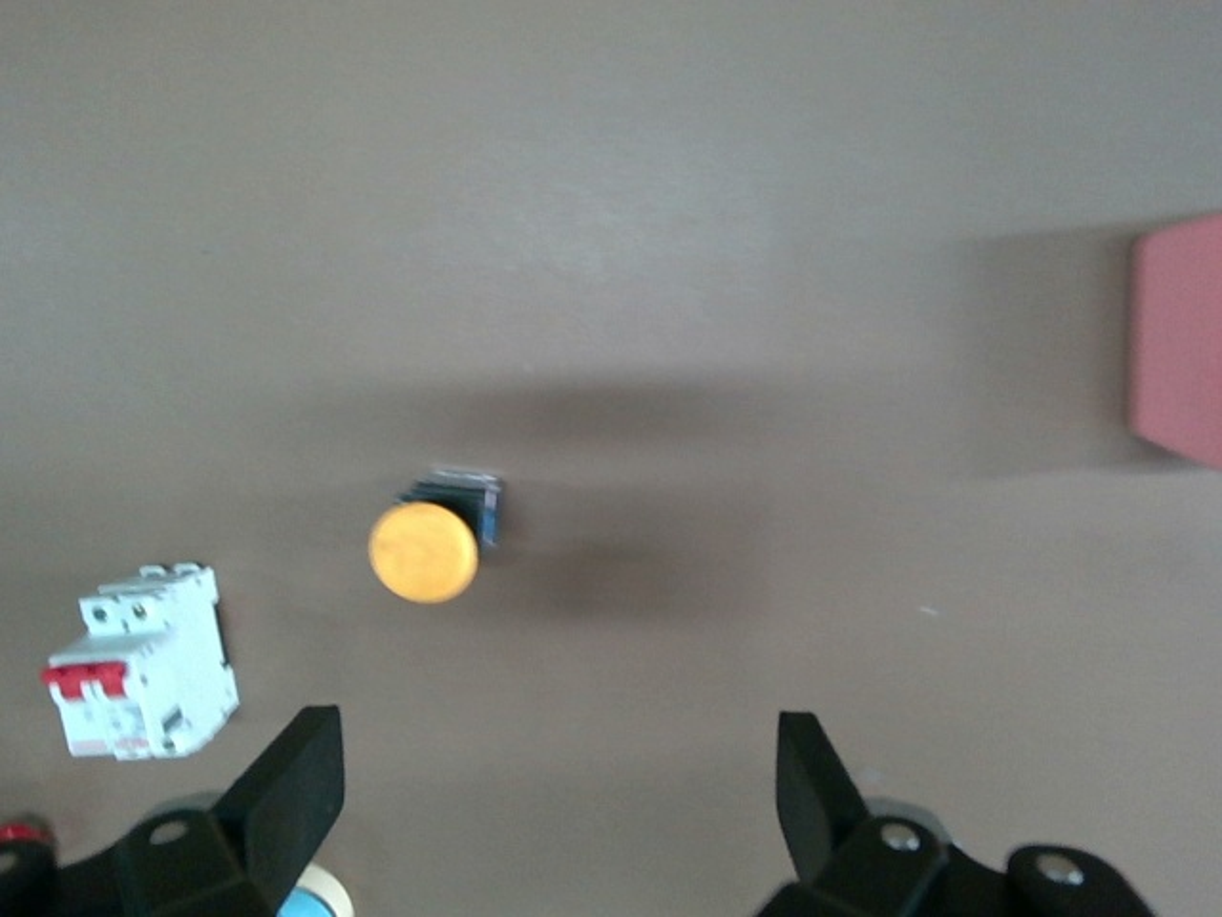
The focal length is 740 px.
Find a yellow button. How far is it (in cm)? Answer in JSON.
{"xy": [428, 545], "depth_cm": 27.8}
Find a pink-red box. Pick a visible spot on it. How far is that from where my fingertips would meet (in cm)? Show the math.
Where the fingertips would meet: at (567, 730), depth ~ 16.4 cm
Pink-red box: at (1179, 342), depth ~ 30.7 cm
Ahead = object depth - fingertip depth = 30.7 - 16.4 = 14.3 cm
Right of the fingertips ~ 24.7 cm
Down from the fingertips ~ -11.0 cm
Distance = sqrt(ahead**2 + right**2 + down**2) = sqrt(14.3**2 + 24.7**2 + (-11.0)**2) = 30.6 cm
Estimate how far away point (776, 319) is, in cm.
33.8
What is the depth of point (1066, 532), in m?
0.36
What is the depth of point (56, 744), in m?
0.38
